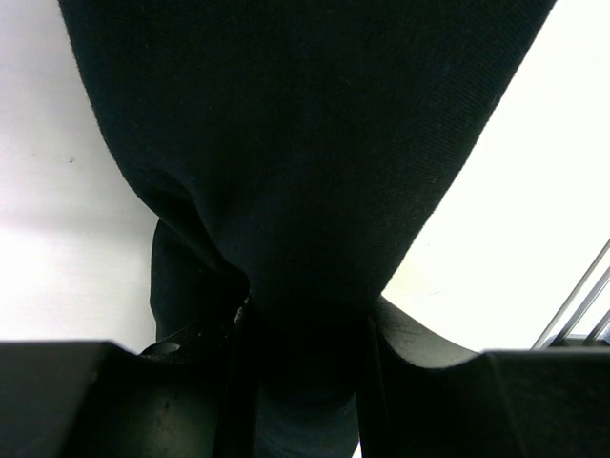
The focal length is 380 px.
Find the real distance, not the image one, between the spot at pixel (407,97) and the dark cloth near (305,143).
=> Roughly 21 millimeters in a straight line.
Find the real distance, not the image one, between the spot at pixel (316,75) and the spot at pixel (153,301).
=> Roughly 135 millimeters in a straight line.
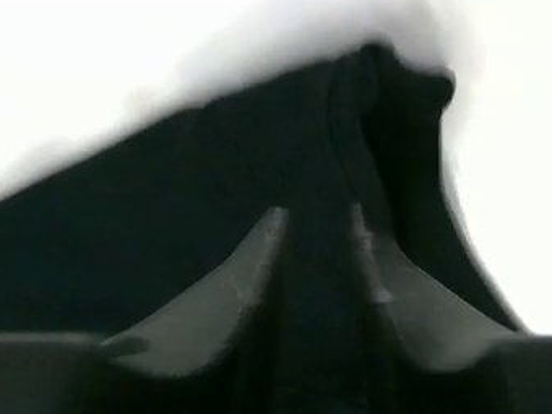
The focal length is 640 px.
Find the real distance, not the image one, between the spot at pixel (49,145) and the cloth near (345,151).
=> Roughly 123 millimeters in a straight line.
Find the real distance, not the image one, between the spot at pixel (549,278) and the spot at pixel (327,156).
=> Roughly 86 millimeters in a straight line.
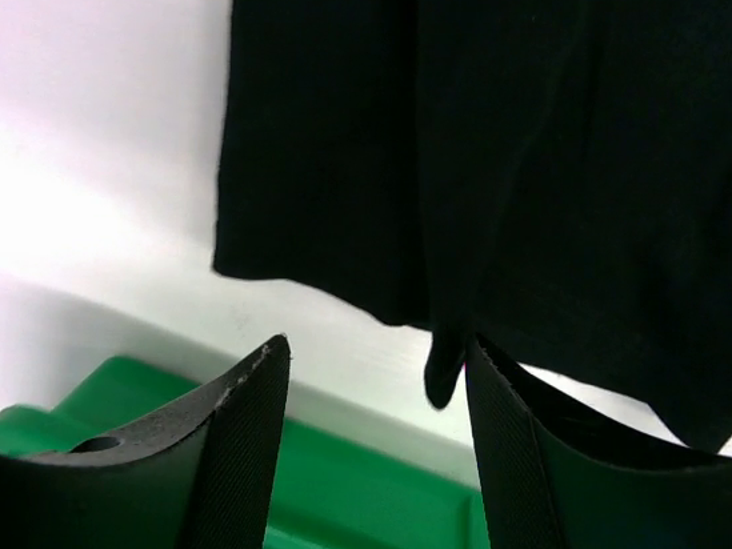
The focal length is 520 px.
Find the real distance, not the image one, between the black cloth near (544,159) and the spot at pixel (198,225).
=> Roughly 125 millimeters in a straight line.
Find the real distance, not the image one, between the spot at pixel (512,35) and the spot at pixel (472,220).
=> Roughly 56 millimeters in a straight line.
